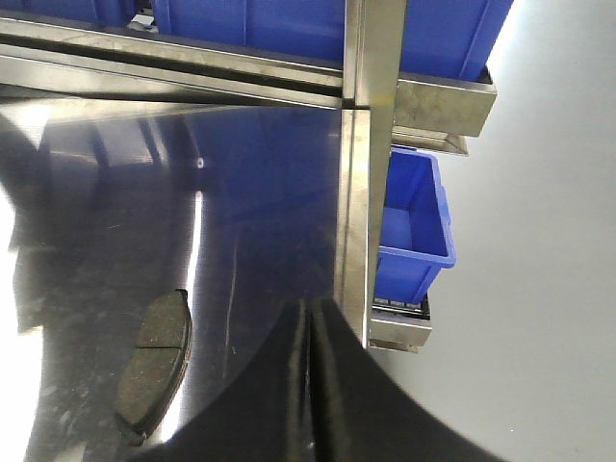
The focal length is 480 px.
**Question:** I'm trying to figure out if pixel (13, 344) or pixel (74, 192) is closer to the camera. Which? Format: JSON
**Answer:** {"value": "pixel (13, 344)"}

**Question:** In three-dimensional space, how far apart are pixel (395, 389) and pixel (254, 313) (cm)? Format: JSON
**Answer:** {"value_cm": 30.3}

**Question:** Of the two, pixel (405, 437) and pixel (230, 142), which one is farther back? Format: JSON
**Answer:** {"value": "pixel (230, 142)"}

